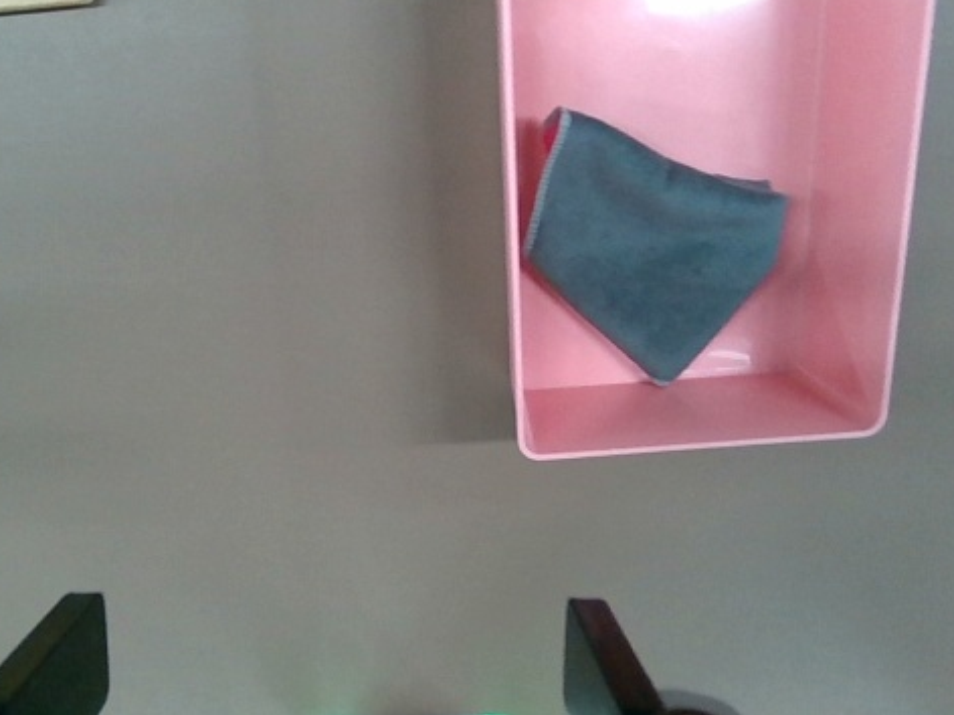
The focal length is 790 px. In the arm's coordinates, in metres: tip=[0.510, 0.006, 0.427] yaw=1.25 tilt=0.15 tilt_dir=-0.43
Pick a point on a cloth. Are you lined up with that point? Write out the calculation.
Cloth: at (641, 261)
Going straight down, the gripper lands at: (383, 261)
Error right in the picture ≈ 0.185 m
Error up in the picture ≈ 0.002 m
Picture right, in the arm's axes = (cos(yaw), sin(yaw)) = (cos(1.25), sin(1.25)) = (0.315, 0.949)
Picture up, in the arm's axes = (-sin(yaw), cos(yaw)) = (-0.949, 0.315)
Move = error right × picture right + error up × picture up = 0.185 × (0.315, 0.949) + 0.002 × (-0.949, 0.315) = (0.056, 0.176) m
Goal = tip + move = (0.510, 0.006) + (0.056, 0.176) = (0.566, 0.182) m
Distance to move = √(0.056² + 0.176²) = 0.185 m
Lined up (within 0.02 m)? 0.185 ≥ 0.02, so no
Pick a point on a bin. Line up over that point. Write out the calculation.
Bin: at (714, 423)
Going straight down, the gripper lands at: (383, 261)
Error right in the picture ≈ 0.227 m
Error up in the picture ≈ -0.100 m
Picture right, in the arm's axes = (cos(yaw), sin(yaw)) = (cos(1.25), sin(1.25)) = (0.315, 0.949)
Picture up, in the arm's axes = (-sin(yaw), cos(yaw)) = (-0.949, 0.315)
Move = error right × picture right + error up × picture up = 0.227 × (0.315, 0.949) + (-0.100) × (-0.949, 0.315) = (0.166, 0.184) m
Goal = tip + move = (0.510, 0.006) + (0.166, 0.184) = (0.676, 0.190) m
Distance to move = √(0.166² + 0.184²) = 0.248 m
Lined up before the move (within 0.02 m)? 0.248 ≥ 0.02, so no
